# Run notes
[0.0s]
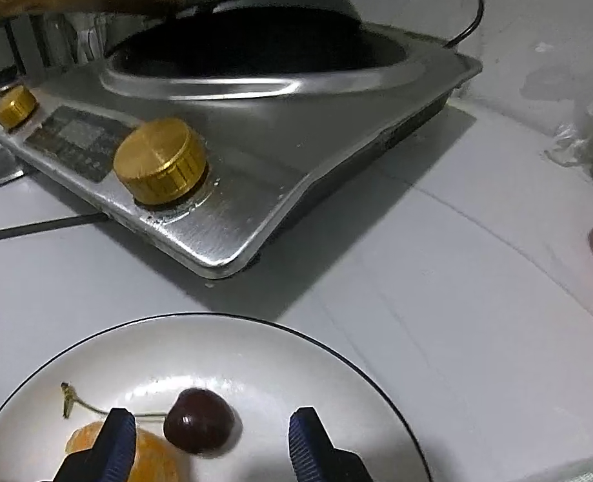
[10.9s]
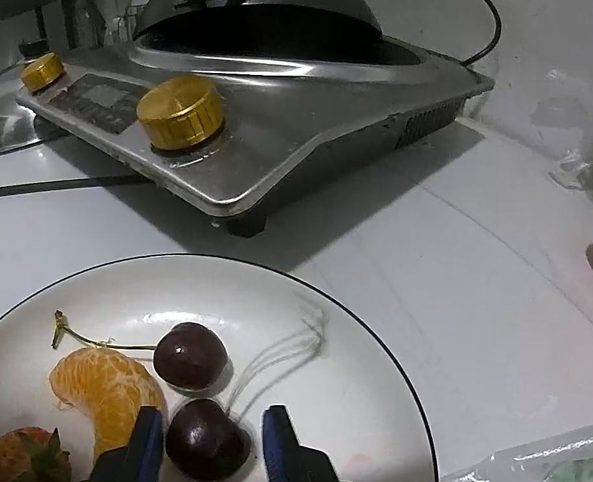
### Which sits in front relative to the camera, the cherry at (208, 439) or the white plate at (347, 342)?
the cherry

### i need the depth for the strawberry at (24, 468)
about 8.4cm

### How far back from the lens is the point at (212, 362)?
about 13.8cm

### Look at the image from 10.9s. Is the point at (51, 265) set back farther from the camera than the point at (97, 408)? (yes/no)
yes

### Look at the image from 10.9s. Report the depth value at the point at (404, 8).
about 49.3cm

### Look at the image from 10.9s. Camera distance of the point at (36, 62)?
about 28.0cm

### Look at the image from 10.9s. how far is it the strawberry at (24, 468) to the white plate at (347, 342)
about 12.2cm

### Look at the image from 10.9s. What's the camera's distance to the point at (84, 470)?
about 11.1cm

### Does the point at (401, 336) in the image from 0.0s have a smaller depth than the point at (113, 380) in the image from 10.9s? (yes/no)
no

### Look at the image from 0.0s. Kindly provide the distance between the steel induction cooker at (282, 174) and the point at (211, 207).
about 3.4cm

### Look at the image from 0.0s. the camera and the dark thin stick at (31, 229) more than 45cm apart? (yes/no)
no

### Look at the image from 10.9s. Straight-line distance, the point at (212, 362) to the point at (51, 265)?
about 13.9cm

